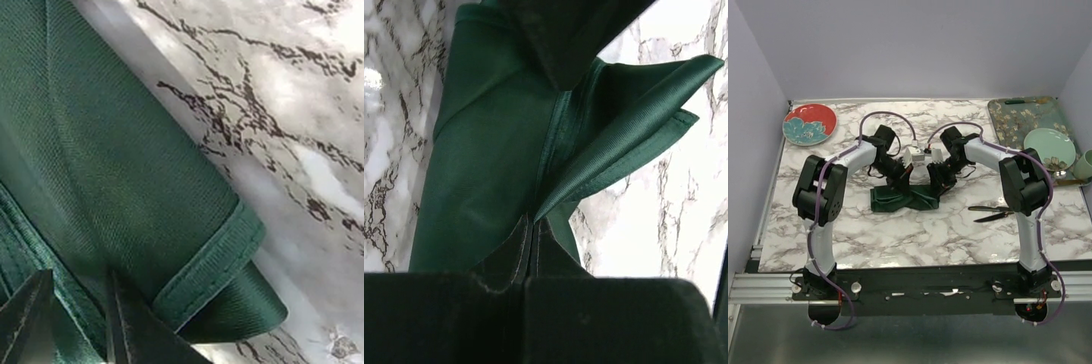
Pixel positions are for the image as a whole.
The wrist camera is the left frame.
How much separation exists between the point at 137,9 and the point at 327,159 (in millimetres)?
45

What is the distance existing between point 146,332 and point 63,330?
0.205 ft

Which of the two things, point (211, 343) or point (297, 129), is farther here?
point (211, 343)

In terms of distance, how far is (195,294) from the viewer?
0.121 meters

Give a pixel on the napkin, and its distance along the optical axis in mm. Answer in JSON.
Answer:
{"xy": [69, 122], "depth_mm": 116}

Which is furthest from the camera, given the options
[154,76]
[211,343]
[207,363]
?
[211,343]

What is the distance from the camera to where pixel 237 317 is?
0.400 feet

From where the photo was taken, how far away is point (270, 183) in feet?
0.365

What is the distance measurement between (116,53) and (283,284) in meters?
0.060

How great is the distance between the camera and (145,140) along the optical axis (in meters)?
0.114

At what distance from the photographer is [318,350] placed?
12.5cm

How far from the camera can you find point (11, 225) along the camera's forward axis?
0.471 ft

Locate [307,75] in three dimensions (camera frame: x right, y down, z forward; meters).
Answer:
(0.020, -0.018, 0.097)

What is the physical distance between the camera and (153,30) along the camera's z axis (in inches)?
4.28

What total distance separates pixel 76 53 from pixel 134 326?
0.182 ft

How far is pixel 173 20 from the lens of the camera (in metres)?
0.105

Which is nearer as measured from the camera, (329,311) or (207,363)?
(207,363)

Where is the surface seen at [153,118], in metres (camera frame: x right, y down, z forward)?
(-0.006, -0.013, 0.114)
